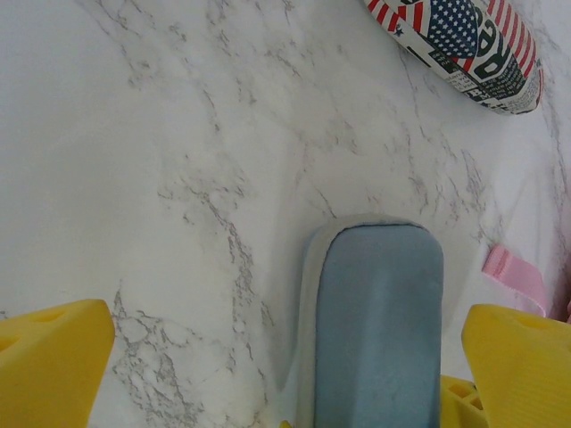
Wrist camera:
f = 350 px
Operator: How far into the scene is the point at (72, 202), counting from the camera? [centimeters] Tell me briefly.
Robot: The estimated depth of the point at (72, 202) from the camera is 13.8 centimeters.
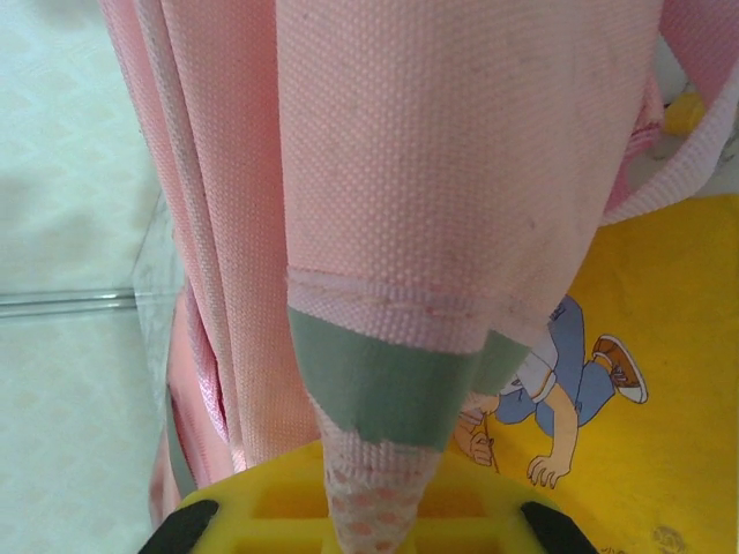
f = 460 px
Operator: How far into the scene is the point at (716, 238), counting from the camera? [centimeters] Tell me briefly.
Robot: The estimated depth of the point at (716, 238) from the camera is 12.9 centimeters.
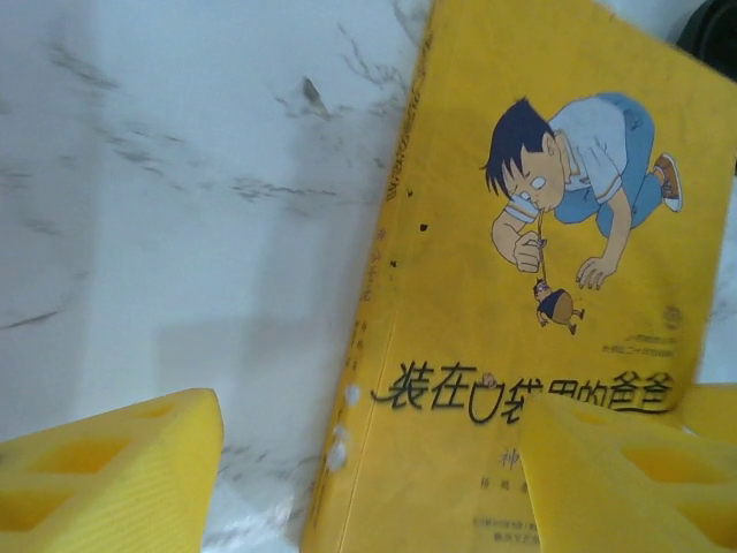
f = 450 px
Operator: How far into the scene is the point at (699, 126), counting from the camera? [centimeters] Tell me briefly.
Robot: The estimated depth of the point at (699, 126) from the camera is 18.6 centimeters.
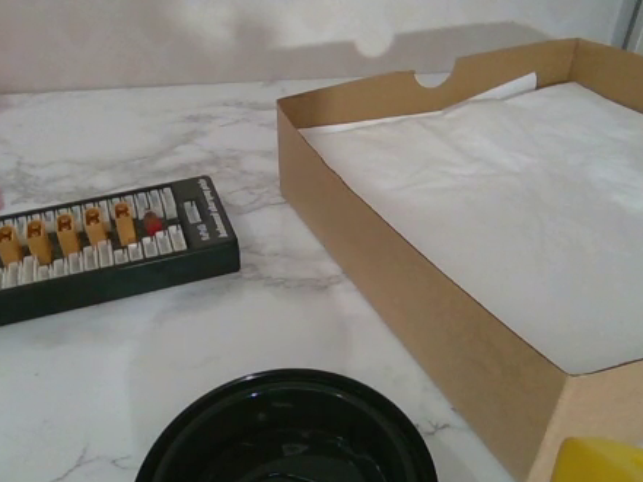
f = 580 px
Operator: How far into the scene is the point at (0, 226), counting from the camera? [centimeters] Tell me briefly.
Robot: The estimated depth of the point at (0, 226) from the camera is 27.6 centimeters.
